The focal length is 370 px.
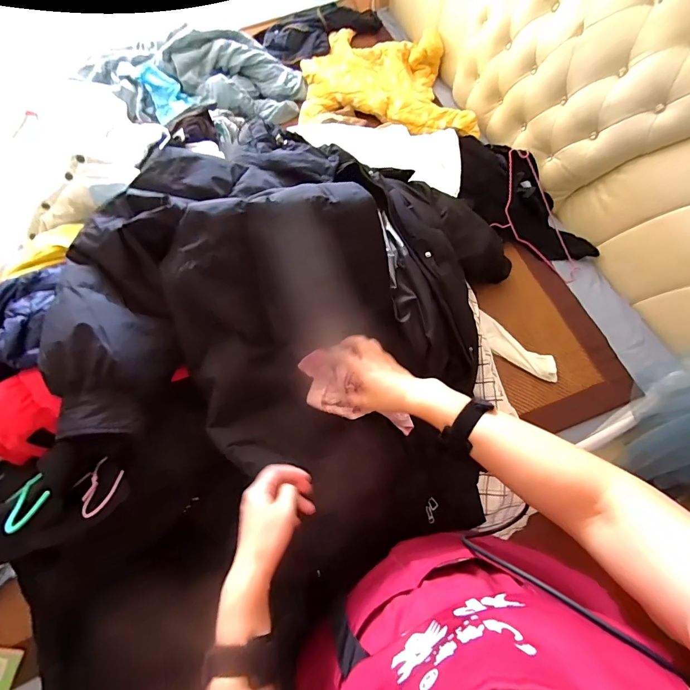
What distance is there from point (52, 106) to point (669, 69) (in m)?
1.370

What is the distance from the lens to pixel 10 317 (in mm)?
473

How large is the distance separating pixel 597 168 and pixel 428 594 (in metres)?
1.050

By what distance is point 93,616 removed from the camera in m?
0.638

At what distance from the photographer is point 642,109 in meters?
0.805

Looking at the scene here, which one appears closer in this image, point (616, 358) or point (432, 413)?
point (432, 413)

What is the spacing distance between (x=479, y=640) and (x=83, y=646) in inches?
30.76

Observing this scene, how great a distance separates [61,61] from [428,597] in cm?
172.9

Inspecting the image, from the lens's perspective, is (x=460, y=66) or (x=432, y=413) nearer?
(x=432, y=413)

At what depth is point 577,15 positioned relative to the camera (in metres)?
0.833

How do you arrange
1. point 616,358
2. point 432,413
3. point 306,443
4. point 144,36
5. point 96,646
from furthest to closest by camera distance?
point 144,36 → point 616,358 → point 96,646 → point 306,443 → point 432,413

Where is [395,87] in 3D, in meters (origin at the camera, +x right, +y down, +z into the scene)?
(0.171, -0.863, 1.227)

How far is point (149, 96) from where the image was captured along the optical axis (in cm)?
112.7

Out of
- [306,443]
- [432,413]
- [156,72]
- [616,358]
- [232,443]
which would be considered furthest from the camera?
[156,72]

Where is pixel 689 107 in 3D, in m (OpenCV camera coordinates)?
(0.718, -0.494, 0.761)

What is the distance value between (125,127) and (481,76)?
3.306 ft

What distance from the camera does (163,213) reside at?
500 millimetres

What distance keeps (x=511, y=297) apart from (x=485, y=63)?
0.707m

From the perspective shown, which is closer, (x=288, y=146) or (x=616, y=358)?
(x=288, y=146)

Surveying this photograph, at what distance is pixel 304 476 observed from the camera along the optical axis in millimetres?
447

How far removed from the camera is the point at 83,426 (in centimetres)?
41.7

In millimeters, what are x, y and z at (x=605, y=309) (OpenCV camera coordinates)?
(698, -95, 981)

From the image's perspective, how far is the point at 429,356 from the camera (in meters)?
0.654
